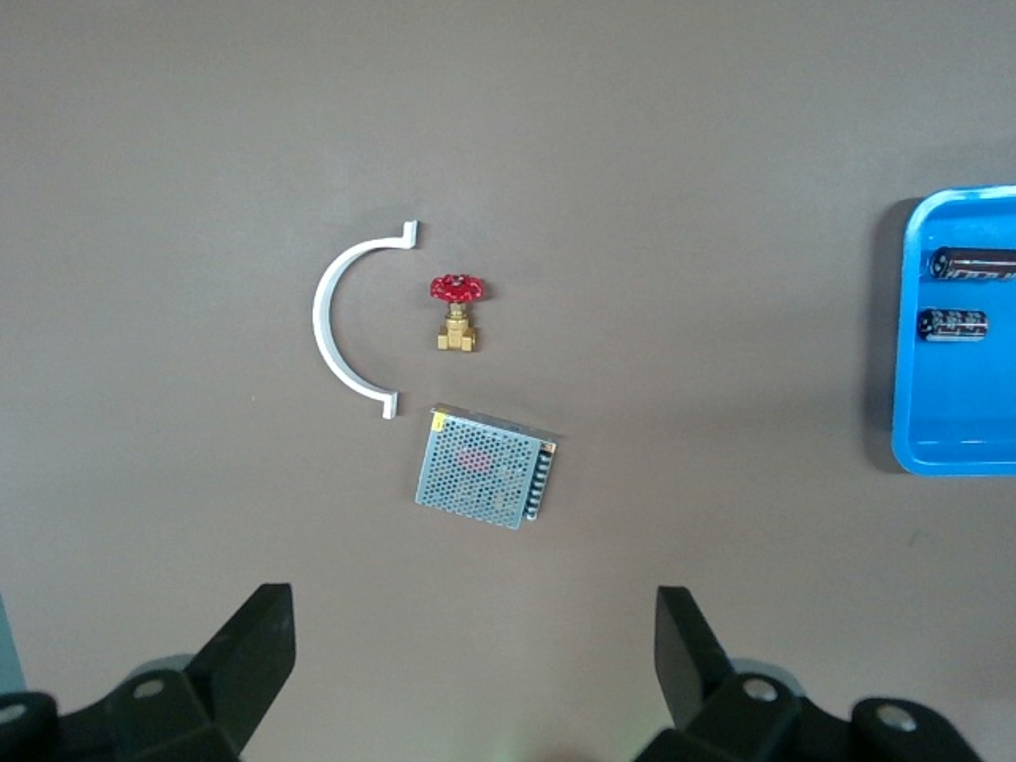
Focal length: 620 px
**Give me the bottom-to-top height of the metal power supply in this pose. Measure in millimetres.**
39 mm.

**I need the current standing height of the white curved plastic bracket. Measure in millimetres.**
23 mm.

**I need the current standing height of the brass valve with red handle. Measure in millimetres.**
45 mm.

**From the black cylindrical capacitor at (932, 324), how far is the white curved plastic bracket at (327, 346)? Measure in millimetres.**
579 mm.

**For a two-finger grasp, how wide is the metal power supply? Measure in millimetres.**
126 mm.

